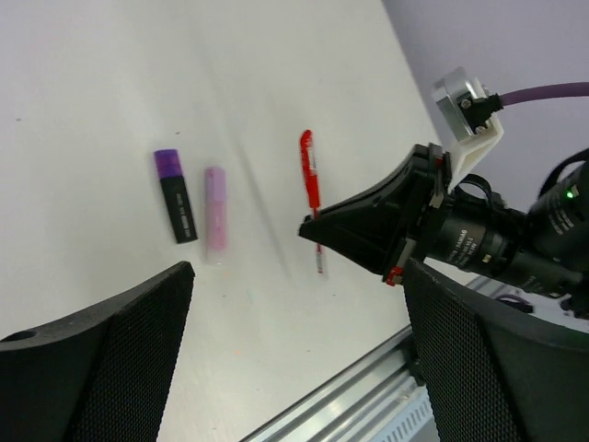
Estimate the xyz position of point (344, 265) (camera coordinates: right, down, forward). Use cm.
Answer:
(6.4, 6.1, 51.6)

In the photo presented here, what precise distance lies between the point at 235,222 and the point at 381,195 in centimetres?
20.8

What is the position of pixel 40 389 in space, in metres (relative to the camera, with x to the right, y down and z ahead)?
(-0.046, 0.029, 0.063)

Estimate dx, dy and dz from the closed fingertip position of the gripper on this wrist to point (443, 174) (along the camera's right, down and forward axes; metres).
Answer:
(0.105, -0.053, 0.110)

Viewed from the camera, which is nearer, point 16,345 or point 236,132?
point 16,345

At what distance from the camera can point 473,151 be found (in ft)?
0.763

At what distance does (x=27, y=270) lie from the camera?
308 mm

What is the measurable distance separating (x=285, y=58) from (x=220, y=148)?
0.704 ft

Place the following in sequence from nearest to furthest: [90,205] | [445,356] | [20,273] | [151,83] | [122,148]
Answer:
[445,356] < [20,273] < [90,205] < [122,148] < [151,83]

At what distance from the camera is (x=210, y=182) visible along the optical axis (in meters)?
0.418

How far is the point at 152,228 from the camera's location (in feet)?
1.239

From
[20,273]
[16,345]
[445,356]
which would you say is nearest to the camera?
[16,345]

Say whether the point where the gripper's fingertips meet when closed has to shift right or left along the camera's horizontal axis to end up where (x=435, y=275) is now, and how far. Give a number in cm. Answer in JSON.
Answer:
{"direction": "right", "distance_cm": 4.7}

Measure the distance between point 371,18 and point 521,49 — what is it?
0.295 m

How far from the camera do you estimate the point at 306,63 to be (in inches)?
23.15

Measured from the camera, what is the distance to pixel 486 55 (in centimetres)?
72.1

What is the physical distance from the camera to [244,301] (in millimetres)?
414

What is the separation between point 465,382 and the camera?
0.093m

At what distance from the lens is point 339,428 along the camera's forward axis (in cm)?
43.7

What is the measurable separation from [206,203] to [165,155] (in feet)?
0.226

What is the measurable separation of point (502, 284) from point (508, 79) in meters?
0.413

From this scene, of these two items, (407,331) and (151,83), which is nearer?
(151,83)

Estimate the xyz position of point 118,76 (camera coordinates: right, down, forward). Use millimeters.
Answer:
(-204, -163, 401)

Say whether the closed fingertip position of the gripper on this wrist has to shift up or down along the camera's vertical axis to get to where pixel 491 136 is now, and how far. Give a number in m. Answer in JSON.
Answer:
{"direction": "up", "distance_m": 0.073}

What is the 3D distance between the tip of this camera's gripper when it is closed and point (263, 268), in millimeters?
296

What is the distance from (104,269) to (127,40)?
27.0cm

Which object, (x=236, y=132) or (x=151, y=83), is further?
(x=236, y=132)
